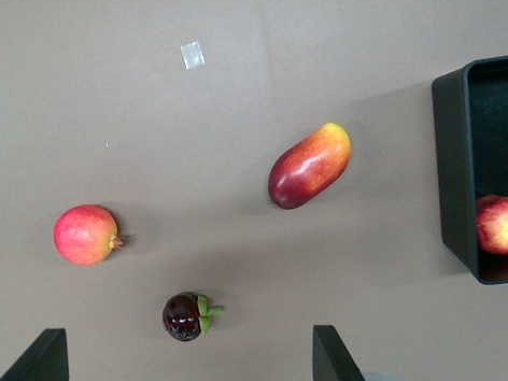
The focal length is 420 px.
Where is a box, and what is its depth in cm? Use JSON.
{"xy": [496, 107], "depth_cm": 51.3}
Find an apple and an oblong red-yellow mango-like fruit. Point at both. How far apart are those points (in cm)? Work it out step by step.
Apple: pixel (506, 223), depth ≈ 47.7 cm
Oblong red-yellow mango-like fruit: pixel (312, 164), depth ≈ 47.9 cm
Offset across the image ≈ 23.5 cm
Depth offset = 47.9 - 47.7 = 0.2 cm
Straight-line distance = √(offset across the image² + depth offset²) = √(23.5² + 0.2²) = 23.5 cm
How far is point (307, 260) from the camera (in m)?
0.562
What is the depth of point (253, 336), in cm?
58.6
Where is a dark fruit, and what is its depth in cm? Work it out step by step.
Pixel: (187, 314)
Opposite edges: (170, 335), (204, 296)
Size in pixels = √((204 - 170)² + (335 - 296)²) = 52 px
Real size ≈ 6.7 cm
Distance from the camera = focal length × real size / size in pixels = 420 × 6.7 / 52 = 54.1 cm
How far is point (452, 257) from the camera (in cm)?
55.0
